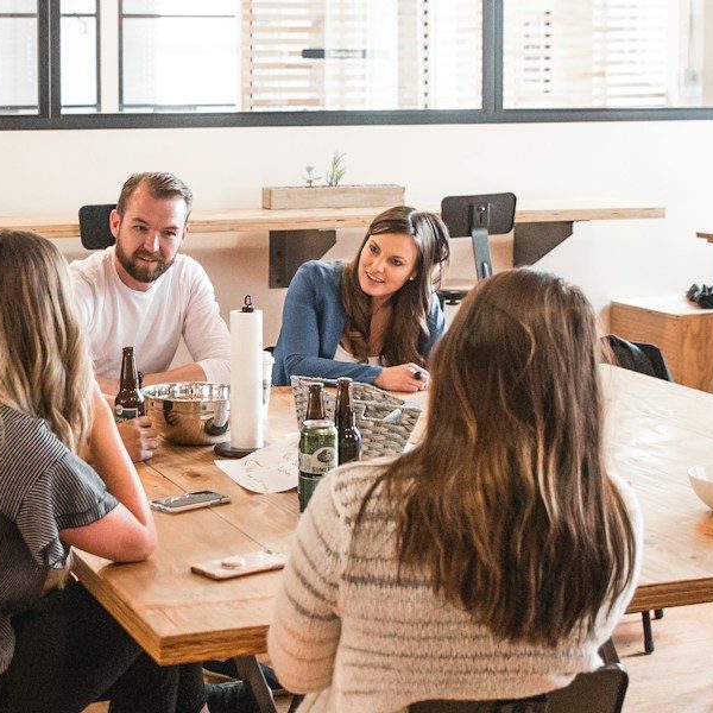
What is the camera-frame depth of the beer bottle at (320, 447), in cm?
261.1
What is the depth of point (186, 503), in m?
2.705
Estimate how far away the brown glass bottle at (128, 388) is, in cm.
322.1
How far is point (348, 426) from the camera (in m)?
2.676
